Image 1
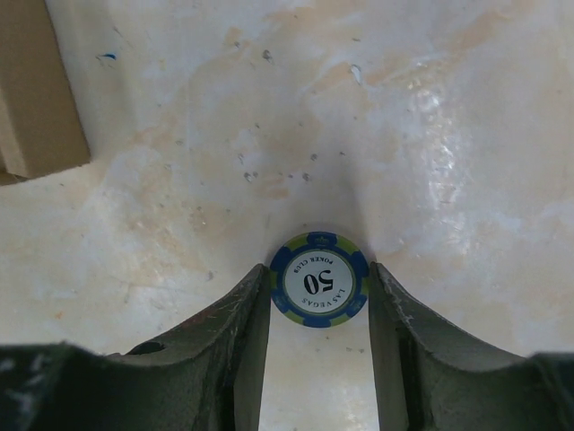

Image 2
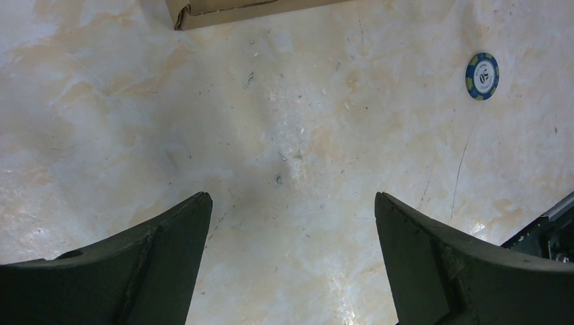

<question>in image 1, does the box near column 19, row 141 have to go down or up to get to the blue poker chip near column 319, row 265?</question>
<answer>Down</answer>
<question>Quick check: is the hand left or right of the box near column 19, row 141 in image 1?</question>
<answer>Right</answer>
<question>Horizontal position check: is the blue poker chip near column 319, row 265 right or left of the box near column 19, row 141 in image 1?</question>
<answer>Right</answer>
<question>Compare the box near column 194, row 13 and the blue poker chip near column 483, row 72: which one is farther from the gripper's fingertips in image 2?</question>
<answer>The blue poker chip</answer>
